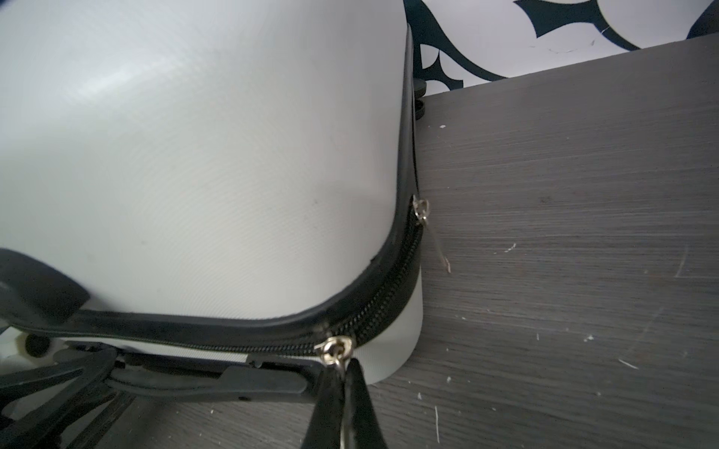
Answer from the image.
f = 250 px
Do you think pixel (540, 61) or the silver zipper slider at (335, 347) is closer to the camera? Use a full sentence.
Of pixel (540, 61) and the silver zipper slider at (335, 347), the lower depth value goes to the silver zipper slider at (335, 347).
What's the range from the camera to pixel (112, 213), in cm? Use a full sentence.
Looking through the camera, pixel (112, 213) is about 6 cm away.
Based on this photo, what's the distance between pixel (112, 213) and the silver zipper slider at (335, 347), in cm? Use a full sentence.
A straight line from pixel (112, 213) to the silver zipper slider at (335, 347) would be 7 cm long.
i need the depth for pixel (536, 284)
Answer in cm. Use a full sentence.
Along the camera's viewing axis, pixel (536, 284) is 18 cm out.
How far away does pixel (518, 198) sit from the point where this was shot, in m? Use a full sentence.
From the lens, pixel (518, 198) is about 0.24 m away.
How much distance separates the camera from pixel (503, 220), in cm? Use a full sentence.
Pixel (503, 220) is at a depth of 23 cm.
